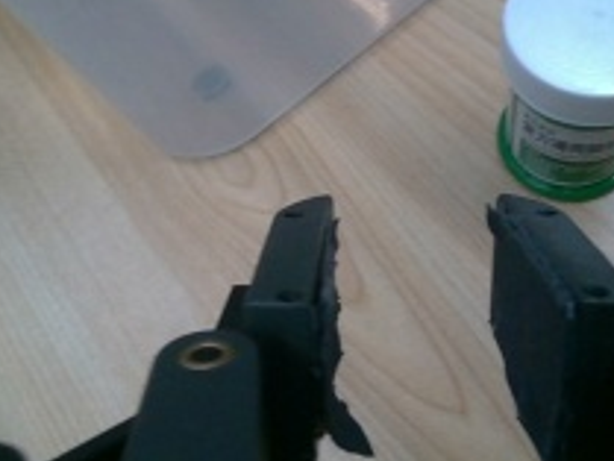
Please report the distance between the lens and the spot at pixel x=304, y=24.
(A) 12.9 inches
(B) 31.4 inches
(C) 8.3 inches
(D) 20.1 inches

(C)

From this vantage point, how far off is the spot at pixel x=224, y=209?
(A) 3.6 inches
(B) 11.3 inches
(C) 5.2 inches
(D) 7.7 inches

(D)

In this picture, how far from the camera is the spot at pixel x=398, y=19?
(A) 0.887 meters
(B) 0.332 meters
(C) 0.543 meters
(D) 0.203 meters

(D)

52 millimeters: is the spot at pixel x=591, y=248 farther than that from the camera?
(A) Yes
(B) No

(A)

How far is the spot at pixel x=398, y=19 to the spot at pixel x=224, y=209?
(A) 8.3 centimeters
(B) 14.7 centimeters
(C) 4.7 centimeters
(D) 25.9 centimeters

(A)

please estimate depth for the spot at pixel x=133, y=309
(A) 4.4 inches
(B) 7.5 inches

(B)

